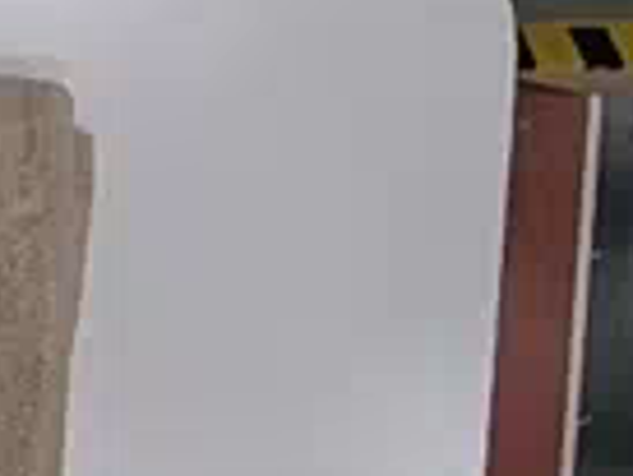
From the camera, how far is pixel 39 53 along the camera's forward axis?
0.955 feet

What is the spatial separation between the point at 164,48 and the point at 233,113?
41mm

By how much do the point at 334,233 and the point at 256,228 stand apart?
5.0 centimetres

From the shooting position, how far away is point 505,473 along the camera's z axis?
285.9 centimetres

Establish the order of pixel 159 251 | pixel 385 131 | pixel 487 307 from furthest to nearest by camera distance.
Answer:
pixel 487 307 > pixel 385 131 > pixel 159 251

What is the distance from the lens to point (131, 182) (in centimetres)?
32.5

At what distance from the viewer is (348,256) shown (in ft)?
1.400

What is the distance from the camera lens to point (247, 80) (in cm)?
36.6

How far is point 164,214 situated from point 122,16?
0.222ft

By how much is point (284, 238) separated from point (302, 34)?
79 millimetres

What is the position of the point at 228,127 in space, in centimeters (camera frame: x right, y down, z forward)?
(-3.2, -4.0, 35.9)

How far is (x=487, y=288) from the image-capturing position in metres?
0.533

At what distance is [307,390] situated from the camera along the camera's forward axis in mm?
413

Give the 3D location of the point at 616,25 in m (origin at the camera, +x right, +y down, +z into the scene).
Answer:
(0.600, -0.427, 2.001)

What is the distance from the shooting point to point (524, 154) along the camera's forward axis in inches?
106.85

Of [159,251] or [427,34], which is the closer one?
[159,251]

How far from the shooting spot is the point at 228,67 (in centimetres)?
35.6

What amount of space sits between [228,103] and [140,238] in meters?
0.061

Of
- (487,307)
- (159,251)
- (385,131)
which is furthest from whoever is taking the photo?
(487,307)

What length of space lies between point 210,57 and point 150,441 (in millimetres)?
134

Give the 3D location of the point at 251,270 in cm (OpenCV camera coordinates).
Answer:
(-2.5, 1.2, 37.7)

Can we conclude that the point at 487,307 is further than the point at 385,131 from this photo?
Yes

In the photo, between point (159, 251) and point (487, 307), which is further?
point (487, 307)
